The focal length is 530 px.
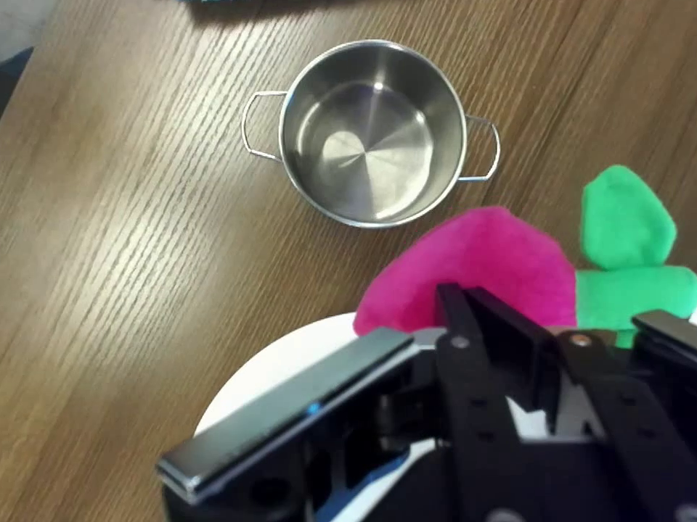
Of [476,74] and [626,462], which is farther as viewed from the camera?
[476,74]

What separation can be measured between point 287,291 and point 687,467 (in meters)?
0.277

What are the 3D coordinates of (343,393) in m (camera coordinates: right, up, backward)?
(-0.001, -0.025, -0.103)

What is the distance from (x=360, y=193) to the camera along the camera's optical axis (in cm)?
32.4

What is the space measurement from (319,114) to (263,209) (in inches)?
2.64

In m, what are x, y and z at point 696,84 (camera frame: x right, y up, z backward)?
(0.224, 0.114, -0.329)

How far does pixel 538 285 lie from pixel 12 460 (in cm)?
33.8

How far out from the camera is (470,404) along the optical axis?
91mm

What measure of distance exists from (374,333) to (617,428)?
0.057m

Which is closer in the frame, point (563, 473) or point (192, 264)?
point (563, 473)

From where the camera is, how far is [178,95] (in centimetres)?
32.7

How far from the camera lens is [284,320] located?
1.105ft

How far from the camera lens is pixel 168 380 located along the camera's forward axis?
338 mm

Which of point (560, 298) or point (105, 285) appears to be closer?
point (560, 298)

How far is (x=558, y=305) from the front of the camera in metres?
0.164

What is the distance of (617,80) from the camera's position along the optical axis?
32.9 centimetres

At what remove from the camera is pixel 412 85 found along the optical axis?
11.61 inches

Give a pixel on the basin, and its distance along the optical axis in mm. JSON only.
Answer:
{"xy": [274, 366], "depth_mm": 286}
